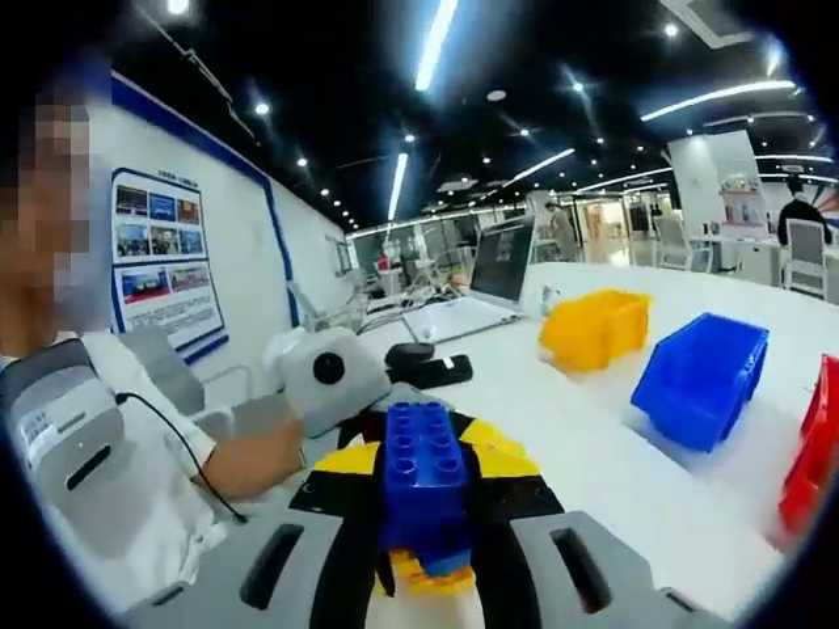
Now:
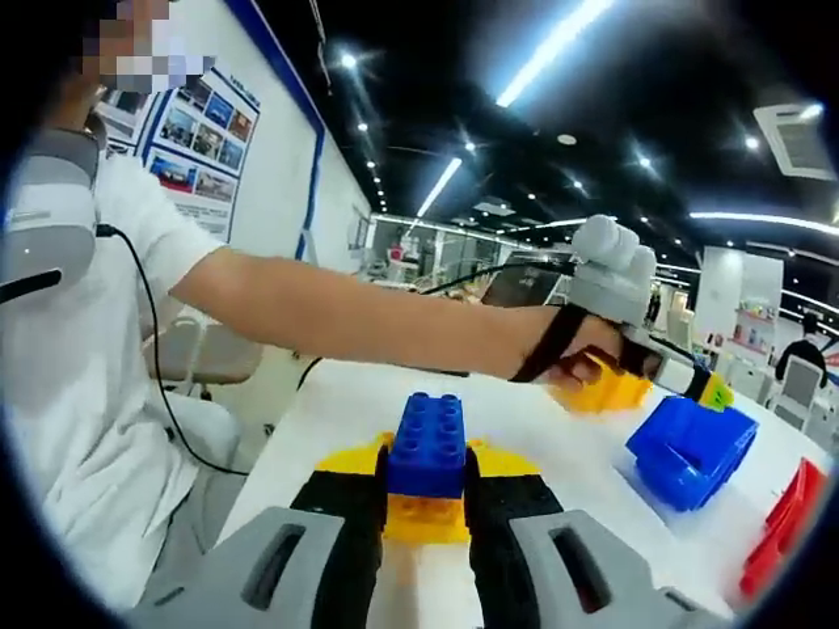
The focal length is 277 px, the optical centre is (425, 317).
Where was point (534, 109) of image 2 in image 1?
[452, 80]
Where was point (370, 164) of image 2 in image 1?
[324, 192]
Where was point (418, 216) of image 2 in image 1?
[390, 220]
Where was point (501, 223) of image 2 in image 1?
[469, 195]
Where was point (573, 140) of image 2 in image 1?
[502, 94]
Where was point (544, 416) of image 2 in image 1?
[548, 391]
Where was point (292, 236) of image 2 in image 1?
[280, 291]
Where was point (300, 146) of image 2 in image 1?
[252, 204]
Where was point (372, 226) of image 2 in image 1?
[351, 246]
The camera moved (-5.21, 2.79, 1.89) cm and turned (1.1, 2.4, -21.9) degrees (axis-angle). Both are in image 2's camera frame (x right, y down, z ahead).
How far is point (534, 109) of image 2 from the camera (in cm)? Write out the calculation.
In image 1: (452, 80)
Lens distortion: too large to triangulate
Depth by eye: about 211.9 cm
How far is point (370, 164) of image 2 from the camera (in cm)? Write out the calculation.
In image 1: (324, 192)
Lens distortion: too large to triangulate
Depth by eye: about 425.8 cm
